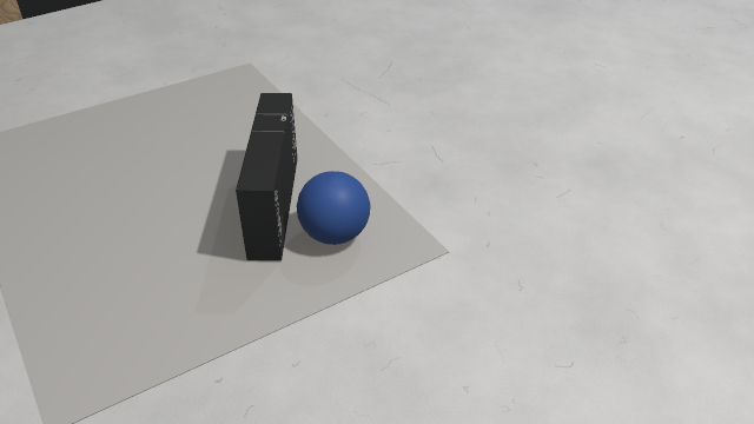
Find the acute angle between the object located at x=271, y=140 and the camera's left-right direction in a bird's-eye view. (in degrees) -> around 90°
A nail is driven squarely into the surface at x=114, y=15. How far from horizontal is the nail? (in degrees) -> around 90°
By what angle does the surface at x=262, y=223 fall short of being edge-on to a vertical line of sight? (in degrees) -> around 0°
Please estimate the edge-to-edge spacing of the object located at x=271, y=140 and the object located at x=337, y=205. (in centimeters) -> around 0.8 cm
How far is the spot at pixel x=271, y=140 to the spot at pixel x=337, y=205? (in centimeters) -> around 5.3 cm
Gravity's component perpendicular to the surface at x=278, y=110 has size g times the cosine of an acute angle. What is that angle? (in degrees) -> around 0°
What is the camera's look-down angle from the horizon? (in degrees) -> around 39°
